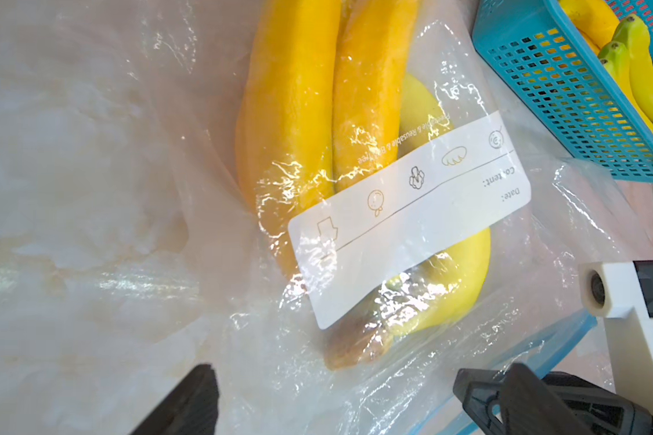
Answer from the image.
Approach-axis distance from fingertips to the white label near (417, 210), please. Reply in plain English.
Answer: The fingertips would draw level with the white label near (417, 210) after a forward move of 9.1 cm.
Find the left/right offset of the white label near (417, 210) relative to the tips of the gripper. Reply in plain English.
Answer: The left/right displacement of the white label near (417, 210) relative to the tool tip is 2.5 cm right.
